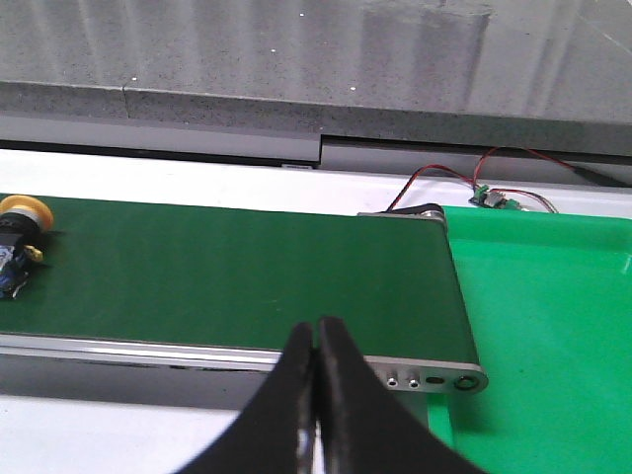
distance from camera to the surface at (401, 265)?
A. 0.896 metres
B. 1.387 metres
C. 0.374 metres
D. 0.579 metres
C
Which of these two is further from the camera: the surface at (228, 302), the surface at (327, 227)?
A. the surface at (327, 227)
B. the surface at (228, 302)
A
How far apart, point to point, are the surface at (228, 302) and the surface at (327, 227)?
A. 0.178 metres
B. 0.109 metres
B
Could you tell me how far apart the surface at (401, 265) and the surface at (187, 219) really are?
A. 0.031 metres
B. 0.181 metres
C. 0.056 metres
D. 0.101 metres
B
